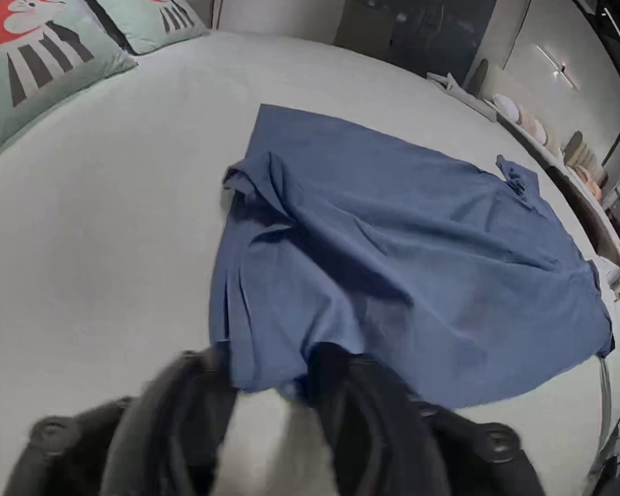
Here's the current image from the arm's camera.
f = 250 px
Input: depth from camera for point (131, 240)
Output: That's 130 mm.
Input: depth from camera for point (250, 175)
Output: That's 179 mm.
Input: depth from camera for point (202, 283)
Output: That's 129 mm.
Input: depth from camera for point (204, 70)
Output: That's 343 mm.
Input: depth from camera for point (106, 327)
Output: That's 97 mm.
Input: depth from camera for point (214, 306)
Output: That's 124 mm.
Input: If I'm looking through this camera, how far away is point (281, 208)?
Output: Close to 175 mm.
